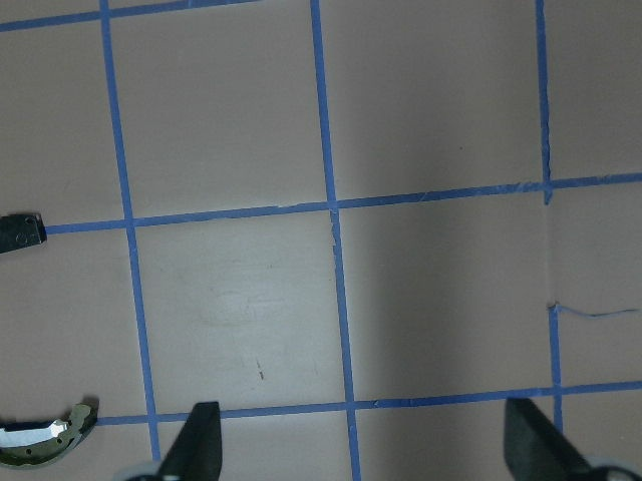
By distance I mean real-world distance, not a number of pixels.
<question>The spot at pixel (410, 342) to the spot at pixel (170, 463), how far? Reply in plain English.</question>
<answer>About 18.0 in, straight-line.</answer>
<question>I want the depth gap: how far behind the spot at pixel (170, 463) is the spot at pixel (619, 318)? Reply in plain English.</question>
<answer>Looks like 16.5 in.</answer>
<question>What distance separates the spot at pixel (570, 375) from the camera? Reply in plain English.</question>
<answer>The camera is 21.2 in from the spot at pixel (570, 375).</answer>
